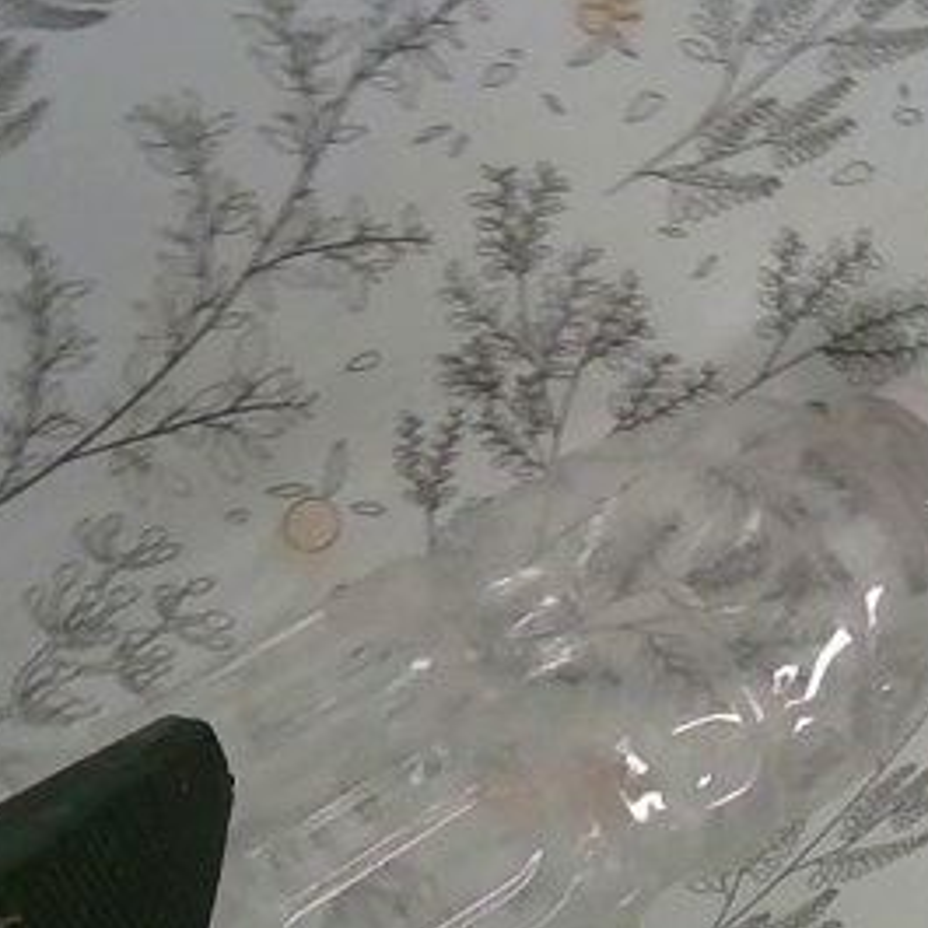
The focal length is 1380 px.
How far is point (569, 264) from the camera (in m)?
0.225
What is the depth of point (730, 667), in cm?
24.5
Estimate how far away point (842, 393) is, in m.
0.238
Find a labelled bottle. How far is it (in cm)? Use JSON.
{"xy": [562, 716], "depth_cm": 24.1}
